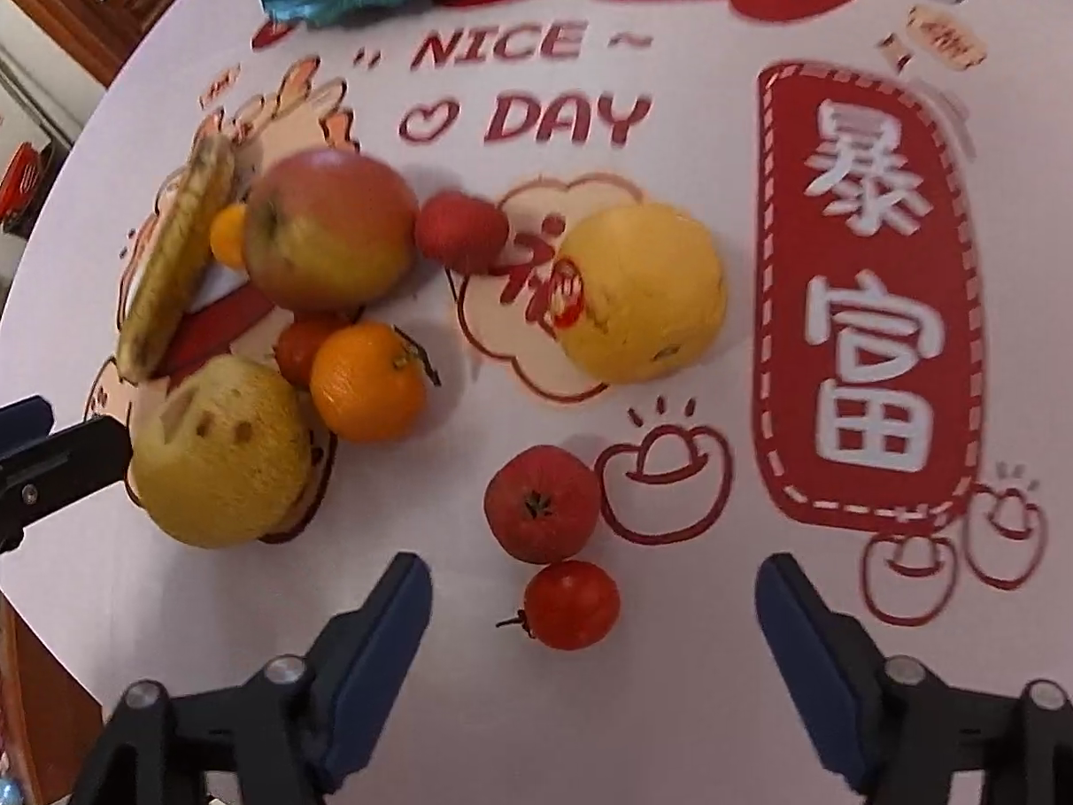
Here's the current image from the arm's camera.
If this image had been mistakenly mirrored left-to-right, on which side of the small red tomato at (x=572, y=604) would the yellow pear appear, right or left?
right

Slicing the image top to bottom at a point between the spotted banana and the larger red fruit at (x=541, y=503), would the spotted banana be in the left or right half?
left

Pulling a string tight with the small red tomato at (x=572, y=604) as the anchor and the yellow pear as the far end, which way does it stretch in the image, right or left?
left

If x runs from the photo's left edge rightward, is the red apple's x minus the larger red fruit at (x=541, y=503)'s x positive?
no

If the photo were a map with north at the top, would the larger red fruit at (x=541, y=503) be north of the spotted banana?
no

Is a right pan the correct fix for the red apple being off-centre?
no

